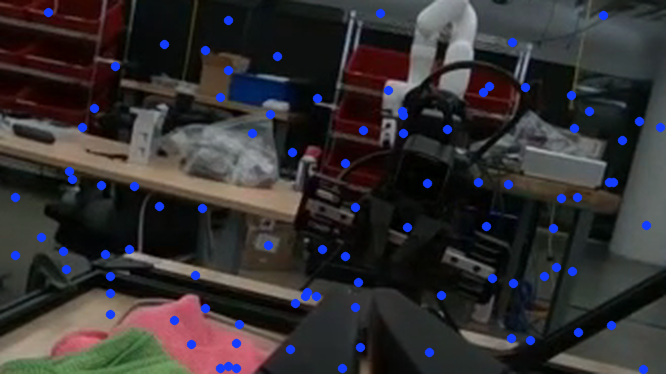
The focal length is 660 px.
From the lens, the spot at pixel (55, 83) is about 4.7 meters away.
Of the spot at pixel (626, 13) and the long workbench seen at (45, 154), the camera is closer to the long workbench seen at (45, 154).
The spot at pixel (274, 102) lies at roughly 4.5 meters from the camera.
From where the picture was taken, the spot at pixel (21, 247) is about 3.3 meters away.
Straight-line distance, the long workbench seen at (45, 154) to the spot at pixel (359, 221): 1.9 meters.
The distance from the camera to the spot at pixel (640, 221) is 5.1 meters.
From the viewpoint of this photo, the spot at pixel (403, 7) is 5.2 meters away.
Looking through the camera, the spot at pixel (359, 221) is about 0.6 meters away.
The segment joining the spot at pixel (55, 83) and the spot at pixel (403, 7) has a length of 2.7 meters.
